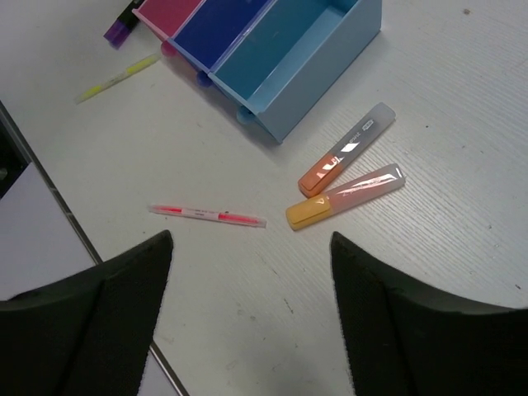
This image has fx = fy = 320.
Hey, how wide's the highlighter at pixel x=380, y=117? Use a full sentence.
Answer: From the image, the width of the highlighter at pixel x=380, y=117 is estimated at 0.9 inches.
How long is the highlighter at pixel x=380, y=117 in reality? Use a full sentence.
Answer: From one end to the other, the highlighter at pixel x=380, y=117 is roughly 4.7 inches.
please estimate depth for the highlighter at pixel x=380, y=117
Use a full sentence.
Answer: The depth of the highlighter at pixel x=380, y=117 is 12.4 inches.
